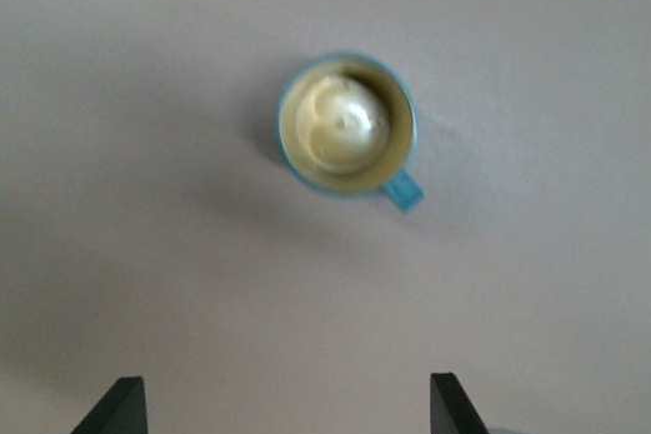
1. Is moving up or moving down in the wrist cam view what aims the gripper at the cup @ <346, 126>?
Up.
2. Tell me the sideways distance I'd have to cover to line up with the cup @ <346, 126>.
3.0 centimetres right.
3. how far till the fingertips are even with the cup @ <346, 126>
18.6 centimetres.
